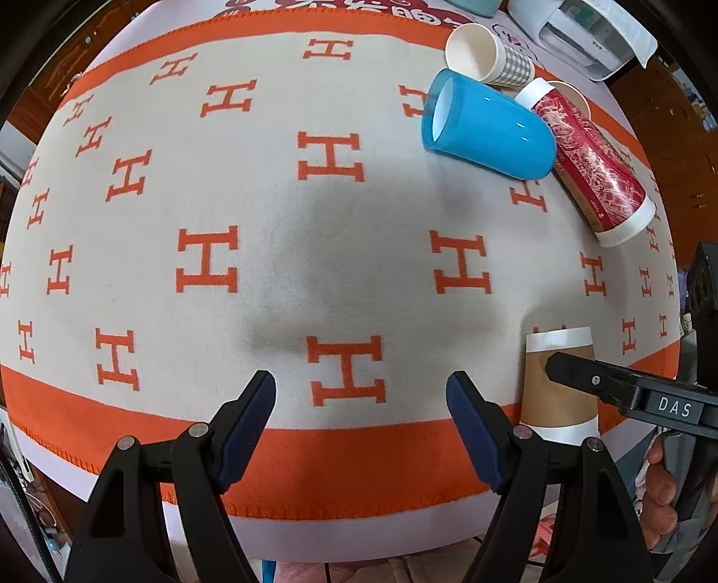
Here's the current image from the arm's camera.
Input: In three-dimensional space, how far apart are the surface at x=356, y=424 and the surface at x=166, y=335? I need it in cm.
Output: 14.8 cm
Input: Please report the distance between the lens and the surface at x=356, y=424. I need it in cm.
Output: 17.6 cm
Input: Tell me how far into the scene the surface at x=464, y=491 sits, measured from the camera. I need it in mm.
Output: 183 mm
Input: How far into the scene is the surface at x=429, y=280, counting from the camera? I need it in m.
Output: 0.191 m
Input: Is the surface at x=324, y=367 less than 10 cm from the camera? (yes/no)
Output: no
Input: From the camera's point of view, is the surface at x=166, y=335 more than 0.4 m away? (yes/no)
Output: no
